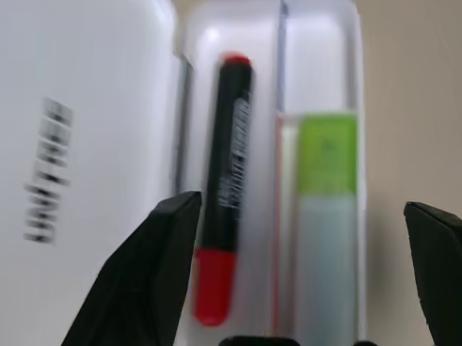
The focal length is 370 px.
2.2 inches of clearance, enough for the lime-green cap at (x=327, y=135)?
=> Yes.
